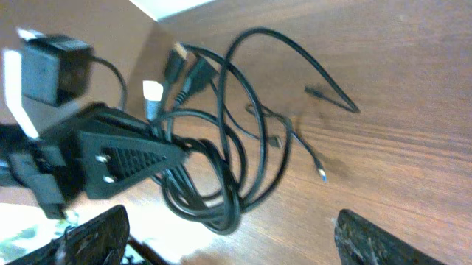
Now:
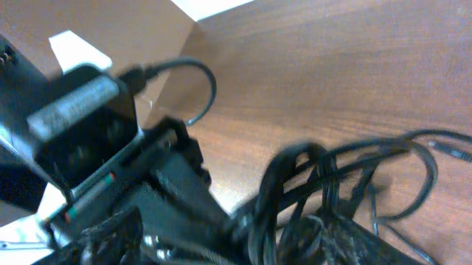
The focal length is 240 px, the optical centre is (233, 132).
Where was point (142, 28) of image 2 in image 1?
[96, 28]
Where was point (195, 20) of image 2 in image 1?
[155, 20]
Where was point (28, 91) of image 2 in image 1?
moved
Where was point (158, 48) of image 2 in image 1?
[116, 49]
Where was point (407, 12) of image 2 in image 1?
[356, 17]
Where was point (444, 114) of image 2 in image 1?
[390, 118]
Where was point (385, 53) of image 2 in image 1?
[337, 57]
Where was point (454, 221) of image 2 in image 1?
[400, 223]
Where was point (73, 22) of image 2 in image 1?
[10, 21]
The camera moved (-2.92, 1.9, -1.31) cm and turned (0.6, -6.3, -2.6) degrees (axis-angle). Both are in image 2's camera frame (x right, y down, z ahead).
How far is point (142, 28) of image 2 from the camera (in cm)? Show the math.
Same point in image 1: (96, 28)
Lens distortion: small
Corrected for the turn = (96, 28) rotated by (-0.6, 6.3, 2.6) degrees = (134, 31)
Disparity in x = 134 - 142 = -8 px, too small to triangulate
Depth by eye ≈ 93.1 cm
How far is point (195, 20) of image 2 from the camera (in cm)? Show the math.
Same point in image 1: (155, 20)
Lens distortion: small
Corrected for the turn = (155, 20) rotated by (-0.6, 6.3, 2.6) degrees = (188, 23)
Disparity in x = 188 - 195 = -7 px, too small to triangulate
Depth by eye ≈ 106.0 cm
